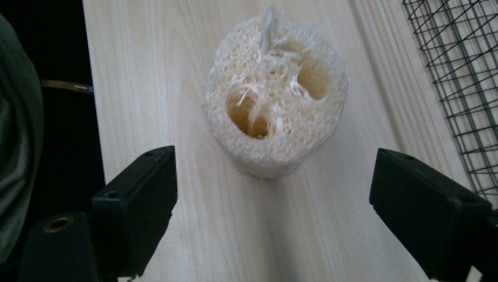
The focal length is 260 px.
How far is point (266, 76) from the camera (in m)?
0.101
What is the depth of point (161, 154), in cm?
8.8
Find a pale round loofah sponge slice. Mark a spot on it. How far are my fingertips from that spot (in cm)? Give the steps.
Where the fingertips would meet: at (268, 155), depth ≈ 11.2 cm
Pale round loofah sponge slice: at (275, 96), depth ≈ 10.0 cm
Forward = object depth − fingertip depth = 10.0 − 11.2 = -1.2 cm
Right of the fingertips ≈ 0.2 cm
Down from the fingertips ≈ -2.4 cm
Distance = √(forward² + right² + down²) = √((-1.2)² + 0.2² + (-2.4)²) = 2.7 cm
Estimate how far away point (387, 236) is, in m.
0.166
